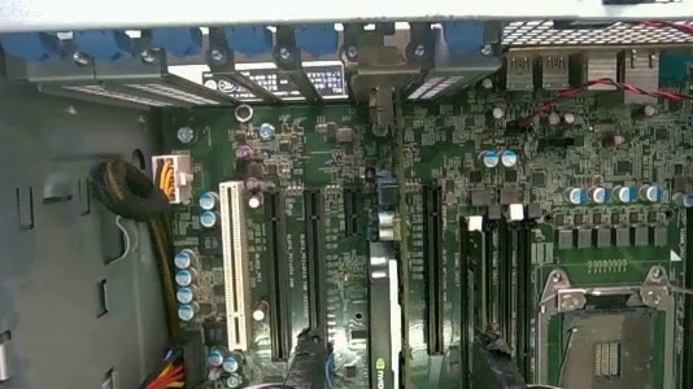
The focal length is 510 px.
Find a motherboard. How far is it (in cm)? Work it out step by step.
Pixel: (444, 227)
Edge pixels: (182, 321), (689, 235)
Span in pixels = sqrt((689 - 182)**2 + (321 - 235)**2) = 514 px
Actual span ~ 27.4 cm
Depth = focal length * actual span / span in pixels = 510 * 27.4 / 514 = 27.2 cm
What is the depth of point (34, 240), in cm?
16.6
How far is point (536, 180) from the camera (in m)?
0.269
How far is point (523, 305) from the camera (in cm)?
27.2
